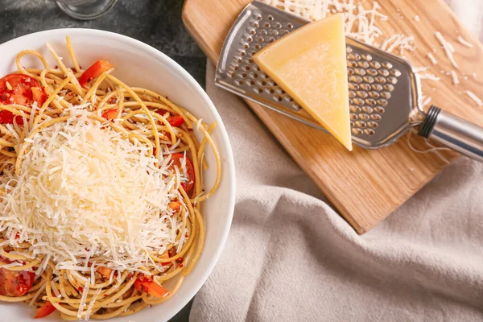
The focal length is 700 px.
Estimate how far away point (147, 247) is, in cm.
47.1
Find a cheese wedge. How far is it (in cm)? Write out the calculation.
Location: (314, 72)
Edge pixels: (296, 30), (349, 149)
Apparent size = sqrt((349 - 296)**2 + (149 - 30)**2) = 130 px
Actual size ~ 9.9 cm
Distance = focal length * actual size / apparent size = 700 * 9.9 / 130 = 53.3 cm
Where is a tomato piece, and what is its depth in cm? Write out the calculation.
Location: (188, 170)
Edge pixels: (177, 153), (191, 188)
Apparent size = sqrt((191 - 177)**2 + (188 - 153)**2) = 38 px
Actual size ~ 2.7 cm
Distance = focal length * actual size / apparent size = 700 * 2.7 / 38 = 49.7 cm
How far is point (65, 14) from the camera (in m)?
0.579
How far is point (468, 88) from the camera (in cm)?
55.1
